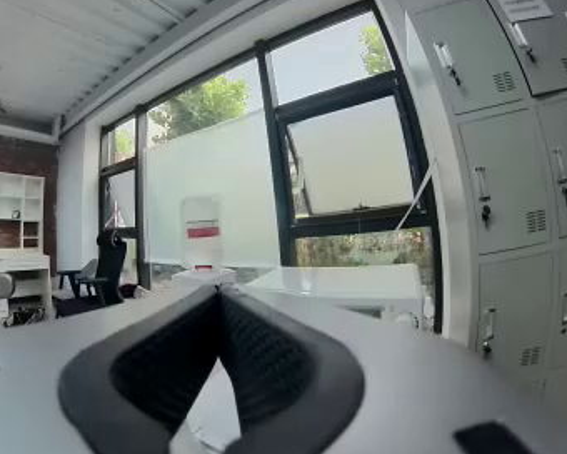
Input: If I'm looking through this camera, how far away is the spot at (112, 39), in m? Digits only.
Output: 1.58
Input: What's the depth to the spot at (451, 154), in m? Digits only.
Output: 0.83
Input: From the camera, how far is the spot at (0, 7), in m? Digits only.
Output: 0.69
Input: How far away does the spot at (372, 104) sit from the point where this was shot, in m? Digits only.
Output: 1.61
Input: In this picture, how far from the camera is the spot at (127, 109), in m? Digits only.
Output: 2.48
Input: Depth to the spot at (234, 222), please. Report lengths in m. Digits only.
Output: 2.09
